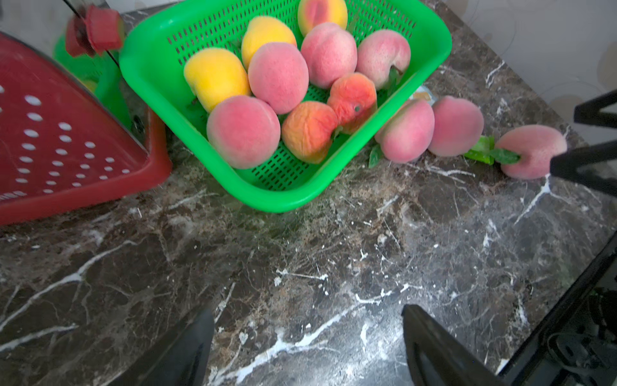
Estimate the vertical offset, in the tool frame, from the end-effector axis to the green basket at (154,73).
8.9 centimetres up
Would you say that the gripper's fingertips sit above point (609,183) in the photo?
nope
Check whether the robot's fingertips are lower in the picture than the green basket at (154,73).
yep
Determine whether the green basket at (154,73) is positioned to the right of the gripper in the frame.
nope
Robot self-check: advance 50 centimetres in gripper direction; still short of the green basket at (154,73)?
nope
